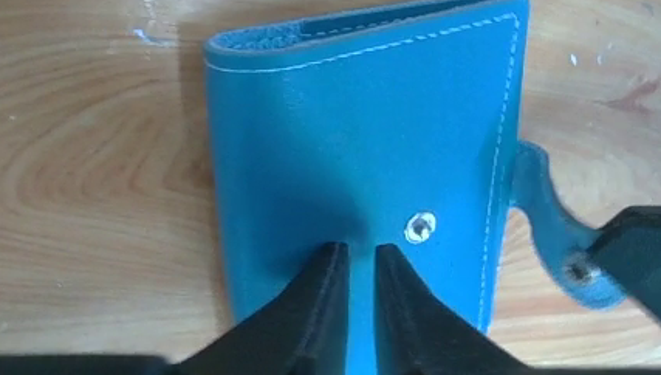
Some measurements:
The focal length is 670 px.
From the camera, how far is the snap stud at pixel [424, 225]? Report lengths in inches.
6.4 inches or so.
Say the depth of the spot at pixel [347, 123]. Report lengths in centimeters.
It's roughly 13.5 centimeters from the lens.
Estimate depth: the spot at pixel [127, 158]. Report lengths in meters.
0.131 meters or so.
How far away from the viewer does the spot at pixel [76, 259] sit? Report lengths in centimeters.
Roughly 13.4 centimeters from the viewpoint.
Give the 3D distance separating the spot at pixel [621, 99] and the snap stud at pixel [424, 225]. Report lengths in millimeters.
Close to 85 millimeters.
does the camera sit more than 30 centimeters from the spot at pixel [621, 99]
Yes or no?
no
